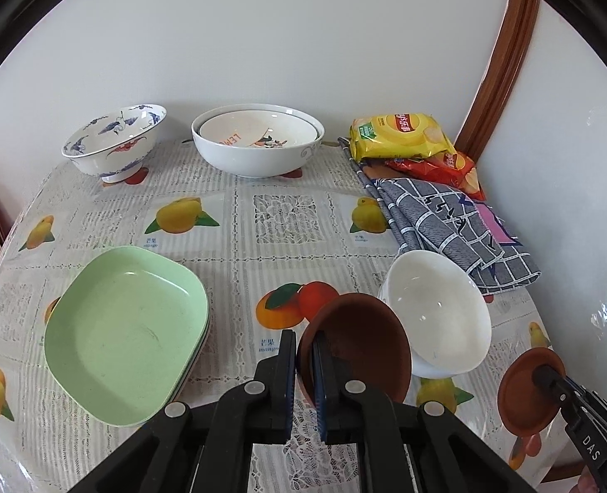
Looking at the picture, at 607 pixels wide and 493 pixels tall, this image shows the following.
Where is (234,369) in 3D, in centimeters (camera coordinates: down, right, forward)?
(9.9, -5.7, 18.6)

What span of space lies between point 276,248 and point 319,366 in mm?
197

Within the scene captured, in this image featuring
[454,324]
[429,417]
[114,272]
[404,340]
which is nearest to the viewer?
[429,417]

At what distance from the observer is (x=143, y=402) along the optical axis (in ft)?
0.455

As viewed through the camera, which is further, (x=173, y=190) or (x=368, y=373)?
(x=173, y=190)

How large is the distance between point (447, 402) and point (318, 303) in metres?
0.169

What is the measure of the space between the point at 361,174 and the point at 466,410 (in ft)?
1.222

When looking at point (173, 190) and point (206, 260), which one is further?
point (173, 190)

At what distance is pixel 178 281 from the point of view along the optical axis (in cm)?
19.9

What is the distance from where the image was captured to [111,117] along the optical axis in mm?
321

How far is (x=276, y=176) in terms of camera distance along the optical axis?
376 millimetres

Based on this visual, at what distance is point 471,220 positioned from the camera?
345 mm

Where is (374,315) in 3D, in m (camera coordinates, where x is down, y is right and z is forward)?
(0.037, 0.039, 0.131)

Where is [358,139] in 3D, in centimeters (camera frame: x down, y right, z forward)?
(-18.2, 9.2, 40.1)

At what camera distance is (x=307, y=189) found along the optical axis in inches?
13.88

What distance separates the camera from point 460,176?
39.8 centimetres

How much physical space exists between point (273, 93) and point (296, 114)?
7.1 centimetres

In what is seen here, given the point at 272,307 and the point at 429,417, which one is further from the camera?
the point at 272,307

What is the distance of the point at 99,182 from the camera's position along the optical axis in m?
0.311

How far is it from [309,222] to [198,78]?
0.338m

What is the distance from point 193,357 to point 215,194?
220 mm

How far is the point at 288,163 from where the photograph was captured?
32.3 cm

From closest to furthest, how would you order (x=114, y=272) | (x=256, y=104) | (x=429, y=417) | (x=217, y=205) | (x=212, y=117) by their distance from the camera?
(x=429, y=417) < (x=114, y=272) < (x=217, y=205) < (x=212, y=117) < (x=256, y=104)
